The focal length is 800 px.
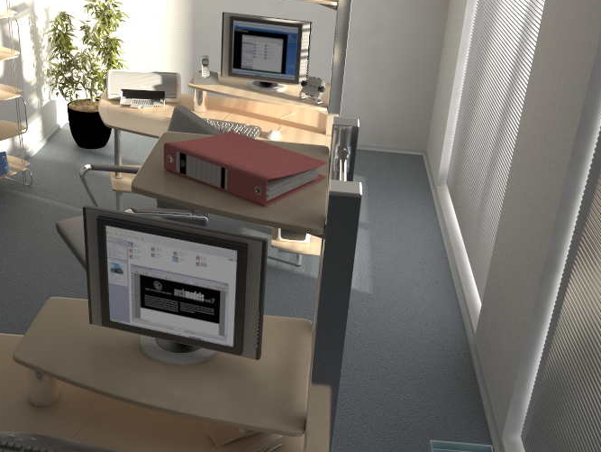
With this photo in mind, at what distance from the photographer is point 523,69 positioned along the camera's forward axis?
12.6 ft

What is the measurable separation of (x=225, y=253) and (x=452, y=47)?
13.4 ft

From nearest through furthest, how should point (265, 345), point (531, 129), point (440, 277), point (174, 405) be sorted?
point (174, 405) → point (265, 345) → point (531, 129) → point (440, 277)

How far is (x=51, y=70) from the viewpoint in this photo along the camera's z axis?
19.4 ft

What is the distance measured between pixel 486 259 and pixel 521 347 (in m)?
1.12

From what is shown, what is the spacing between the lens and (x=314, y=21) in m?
6.22

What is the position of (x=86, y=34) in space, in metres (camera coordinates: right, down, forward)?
(-1.50, -1.34, 5.74)

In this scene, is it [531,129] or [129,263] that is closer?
[129,263]

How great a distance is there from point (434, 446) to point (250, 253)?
144 cm

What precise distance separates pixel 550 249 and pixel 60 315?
1758mm

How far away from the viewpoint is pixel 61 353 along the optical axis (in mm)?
2284

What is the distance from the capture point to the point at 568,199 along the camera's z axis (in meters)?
2.88

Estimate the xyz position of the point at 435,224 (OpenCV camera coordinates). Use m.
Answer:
(0.92, -0.01, 5.40)

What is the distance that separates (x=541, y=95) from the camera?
3263 mm

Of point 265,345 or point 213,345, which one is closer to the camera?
point 213,345

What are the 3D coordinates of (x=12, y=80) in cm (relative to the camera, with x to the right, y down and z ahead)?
(-199, -100, 563)

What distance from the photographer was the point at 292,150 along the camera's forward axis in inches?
87.9

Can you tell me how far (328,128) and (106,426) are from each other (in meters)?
2.72

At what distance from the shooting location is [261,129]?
464 centimetres

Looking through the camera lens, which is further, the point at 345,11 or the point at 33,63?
the point at 33,63

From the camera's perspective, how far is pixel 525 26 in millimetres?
3891

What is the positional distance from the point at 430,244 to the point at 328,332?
3.29m

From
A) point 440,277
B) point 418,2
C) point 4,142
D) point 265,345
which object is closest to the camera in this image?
point 265,345
